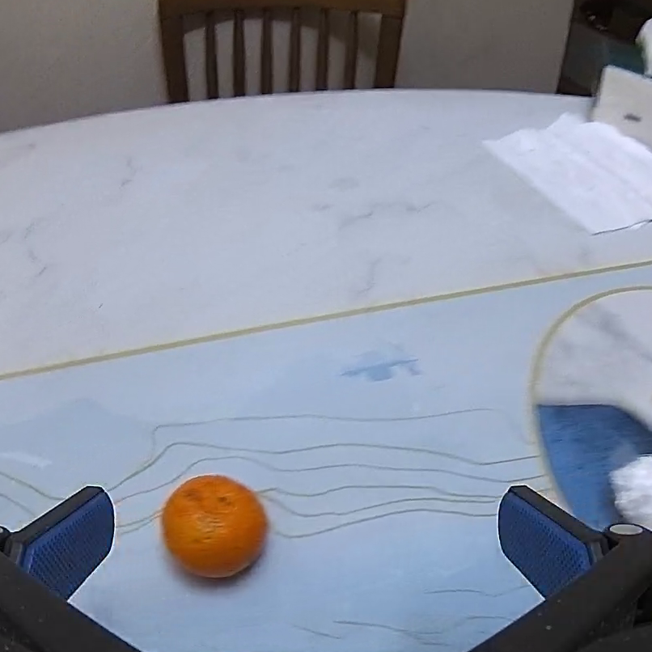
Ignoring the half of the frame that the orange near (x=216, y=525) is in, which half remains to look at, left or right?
right
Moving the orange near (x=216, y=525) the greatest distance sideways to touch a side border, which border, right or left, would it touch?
right
